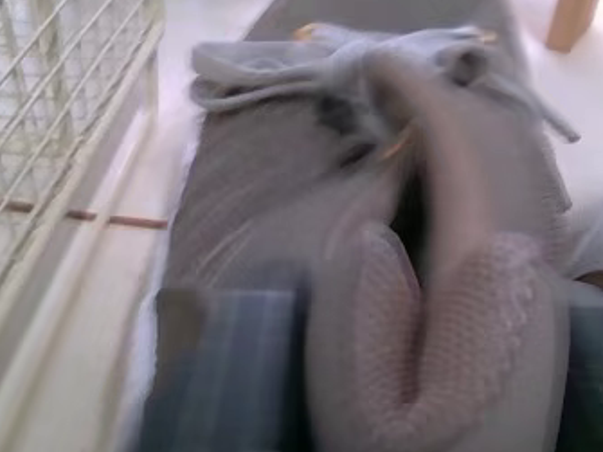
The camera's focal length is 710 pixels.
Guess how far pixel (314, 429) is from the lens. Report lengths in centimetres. roughly 6.3 centimetres
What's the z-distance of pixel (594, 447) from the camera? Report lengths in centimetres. roughly 6.0 centimetres
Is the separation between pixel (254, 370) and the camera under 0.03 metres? no
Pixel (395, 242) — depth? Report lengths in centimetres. roughly 7.7 centimetres
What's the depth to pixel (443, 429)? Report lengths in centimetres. roughly 6.0 centimetres
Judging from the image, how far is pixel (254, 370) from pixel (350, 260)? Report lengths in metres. roughly 0.017 metres
